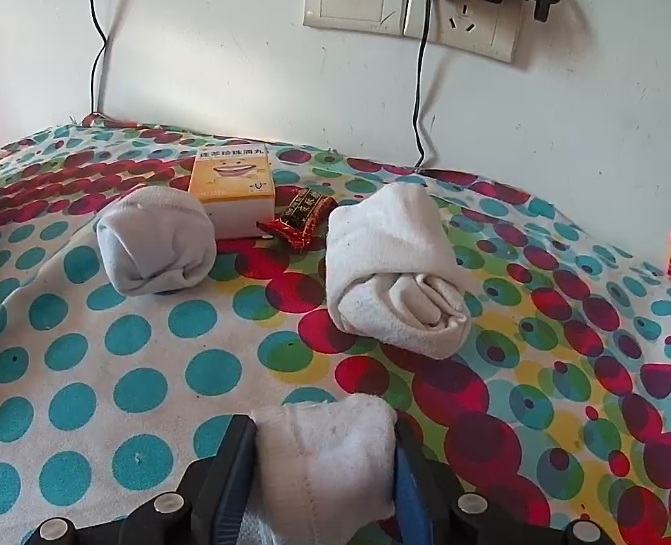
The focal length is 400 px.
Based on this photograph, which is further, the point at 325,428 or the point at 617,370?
the point at 617,370

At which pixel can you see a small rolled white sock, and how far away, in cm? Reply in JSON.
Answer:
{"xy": [329, 484], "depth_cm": 8.8}

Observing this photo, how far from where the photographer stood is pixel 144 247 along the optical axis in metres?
0.17

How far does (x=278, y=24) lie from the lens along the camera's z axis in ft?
0.98

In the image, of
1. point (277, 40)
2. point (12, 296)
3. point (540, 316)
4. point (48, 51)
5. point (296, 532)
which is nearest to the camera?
point (296, 532)

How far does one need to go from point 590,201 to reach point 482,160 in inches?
3.99

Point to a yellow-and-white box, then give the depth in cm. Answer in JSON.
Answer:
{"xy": [231, 192], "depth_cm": 21.9}

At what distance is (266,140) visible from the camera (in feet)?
1.22

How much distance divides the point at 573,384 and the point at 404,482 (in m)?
0.13

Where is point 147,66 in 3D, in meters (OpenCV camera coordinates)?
(-0.202, -0.236, 0.361)

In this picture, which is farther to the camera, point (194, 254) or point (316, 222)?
point (316, 222)

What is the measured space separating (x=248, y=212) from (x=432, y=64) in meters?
0.19

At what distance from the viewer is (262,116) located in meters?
0.36

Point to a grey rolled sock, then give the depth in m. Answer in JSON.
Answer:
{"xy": [157, 248], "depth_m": 0.174}

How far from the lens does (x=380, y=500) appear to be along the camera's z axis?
9.0cm

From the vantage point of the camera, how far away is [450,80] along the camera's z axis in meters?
0.28

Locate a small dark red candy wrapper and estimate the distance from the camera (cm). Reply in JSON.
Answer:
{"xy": [296, 216], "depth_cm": 22.7}

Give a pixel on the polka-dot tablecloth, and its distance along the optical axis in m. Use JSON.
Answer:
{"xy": [77, 393], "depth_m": 0.139}

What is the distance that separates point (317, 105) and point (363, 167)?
0.07 metres

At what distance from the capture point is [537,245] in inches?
10.34

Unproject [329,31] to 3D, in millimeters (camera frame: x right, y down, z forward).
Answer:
(-3, -204, 289)

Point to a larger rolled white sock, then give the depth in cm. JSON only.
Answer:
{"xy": [392, 270], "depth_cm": 14.9}

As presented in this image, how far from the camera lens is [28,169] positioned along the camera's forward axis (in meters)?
0.32
